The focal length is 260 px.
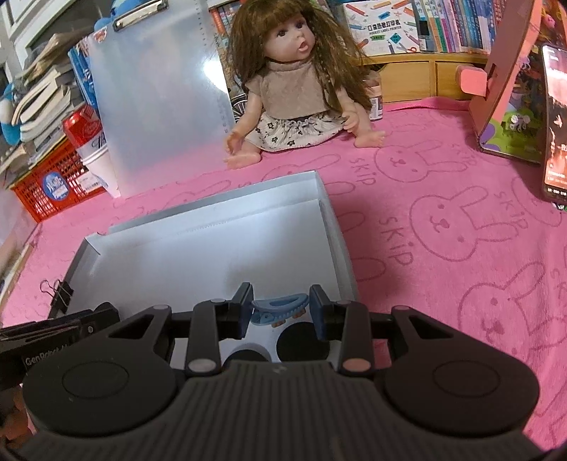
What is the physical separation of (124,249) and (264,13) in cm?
32.2

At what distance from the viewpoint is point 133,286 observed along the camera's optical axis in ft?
0.764

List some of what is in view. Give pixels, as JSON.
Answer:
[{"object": "blue clip", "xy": [278, 309]}]

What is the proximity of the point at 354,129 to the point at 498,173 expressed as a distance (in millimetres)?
189

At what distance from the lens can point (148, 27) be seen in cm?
28.6

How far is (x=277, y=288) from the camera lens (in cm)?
19.6

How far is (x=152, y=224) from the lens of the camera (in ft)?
0.865

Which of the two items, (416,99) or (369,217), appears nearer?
(369,217)

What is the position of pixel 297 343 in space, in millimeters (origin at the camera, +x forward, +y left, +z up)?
(156, -9, -72)

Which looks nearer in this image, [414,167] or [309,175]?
[309,175]

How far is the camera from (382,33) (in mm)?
307

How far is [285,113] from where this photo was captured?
338mm

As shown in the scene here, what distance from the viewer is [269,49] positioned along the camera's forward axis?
263mm

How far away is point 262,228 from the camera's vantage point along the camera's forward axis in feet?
0.797

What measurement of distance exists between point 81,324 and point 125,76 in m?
0.380

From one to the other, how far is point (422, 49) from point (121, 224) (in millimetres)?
509

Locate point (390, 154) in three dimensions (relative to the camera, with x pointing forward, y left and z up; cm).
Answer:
(28.8, -12.7, 9.0)

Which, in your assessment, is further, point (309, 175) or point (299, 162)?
point (299, 162)
